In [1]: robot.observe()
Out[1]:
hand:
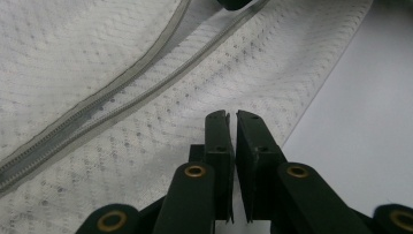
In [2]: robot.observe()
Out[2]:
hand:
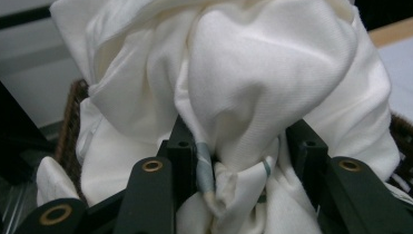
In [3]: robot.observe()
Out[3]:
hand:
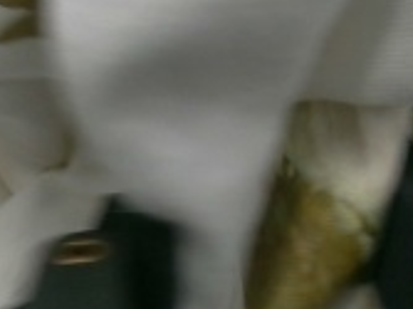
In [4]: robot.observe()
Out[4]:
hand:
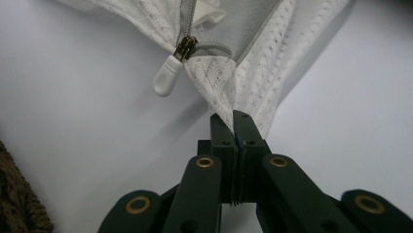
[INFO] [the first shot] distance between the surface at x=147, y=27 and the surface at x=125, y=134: 0.083 m
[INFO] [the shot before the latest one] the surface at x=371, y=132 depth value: 0.080 m
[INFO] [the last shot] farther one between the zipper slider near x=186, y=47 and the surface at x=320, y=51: the surface at x=320, y=51
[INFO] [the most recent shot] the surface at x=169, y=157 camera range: 0.111 m
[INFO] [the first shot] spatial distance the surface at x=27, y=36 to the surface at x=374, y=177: 0.211 m
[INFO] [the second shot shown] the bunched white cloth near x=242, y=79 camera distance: 0.072 m
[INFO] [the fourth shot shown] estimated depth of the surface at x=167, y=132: 0.119 m
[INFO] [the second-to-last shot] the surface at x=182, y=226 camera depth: 0.079 m
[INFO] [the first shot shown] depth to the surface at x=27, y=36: 0.144 m
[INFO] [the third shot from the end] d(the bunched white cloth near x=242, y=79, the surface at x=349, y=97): 0.059 m
